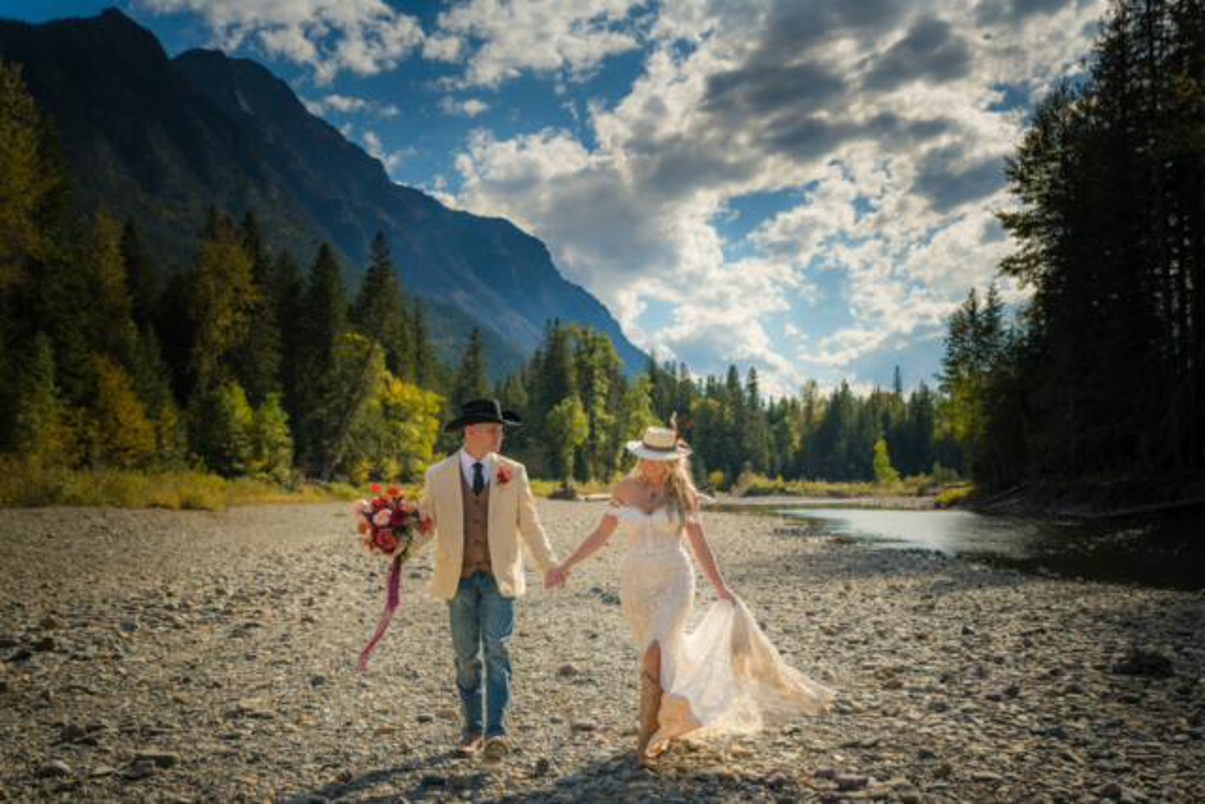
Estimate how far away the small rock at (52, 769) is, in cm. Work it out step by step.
Opposite edges: (35, 770), (71, 769)
Physical span ≈ 25.9 cm
Apparent span = √((71 − 35)² + (770 − 769)²) = 36 px
Focal length ≈ 580 px
Distance from the camera = focal length × physical span ÷ apparent span = 580 × 25.9 ÷ 36 = 417.3 cm
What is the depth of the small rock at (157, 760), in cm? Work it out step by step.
Opposite edges: (133, 759), (180, 759)
Physical span ≈ 34.9 cm
Apparent span = 180 − 133 = 47 px
Distance from the camera = focal length × physical span ÷ apparent span = 580 × 34.9 ÷ 47 = 430.7 cm
